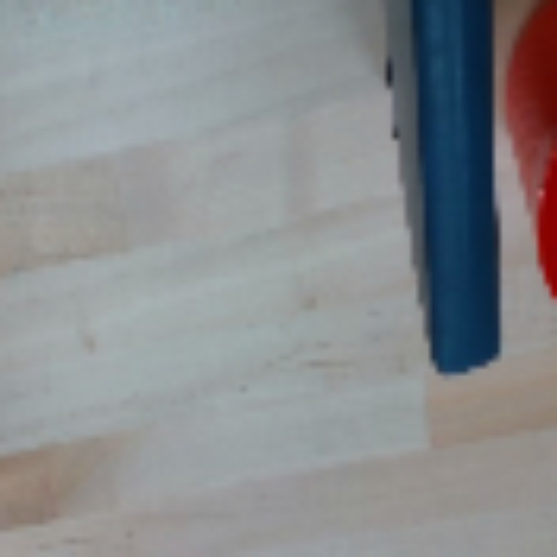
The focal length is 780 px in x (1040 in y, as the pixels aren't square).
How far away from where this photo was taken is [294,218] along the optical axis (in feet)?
1.149

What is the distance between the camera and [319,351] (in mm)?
375

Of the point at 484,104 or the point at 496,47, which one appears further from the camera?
the point at 496,47

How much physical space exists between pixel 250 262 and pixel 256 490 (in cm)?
9.8

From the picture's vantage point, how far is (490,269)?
0.235 m

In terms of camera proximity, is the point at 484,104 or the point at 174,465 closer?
the point at 484,104

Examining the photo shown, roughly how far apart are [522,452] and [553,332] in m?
0.053

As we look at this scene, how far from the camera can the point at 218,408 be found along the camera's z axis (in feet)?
1.257

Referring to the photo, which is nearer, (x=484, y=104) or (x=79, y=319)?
(x=484, y=104)

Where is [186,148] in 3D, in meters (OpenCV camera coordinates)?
(-0.040, -0.042, 0.337)

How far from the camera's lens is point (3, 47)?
1.045 feet

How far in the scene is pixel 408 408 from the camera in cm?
38.9

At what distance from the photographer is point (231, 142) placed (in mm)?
337

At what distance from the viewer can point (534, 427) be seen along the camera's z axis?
1.302ft

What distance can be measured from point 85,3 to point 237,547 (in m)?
0.221

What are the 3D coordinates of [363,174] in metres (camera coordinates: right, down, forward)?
(0.037, -0.034, 0.344)

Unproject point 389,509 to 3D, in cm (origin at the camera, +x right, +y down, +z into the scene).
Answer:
(5.8, 9.1, 41.0)

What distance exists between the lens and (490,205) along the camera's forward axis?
23.1 centimetres

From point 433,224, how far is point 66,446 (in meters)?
0.229

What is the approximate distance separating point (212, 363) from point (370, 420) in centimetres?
8.3
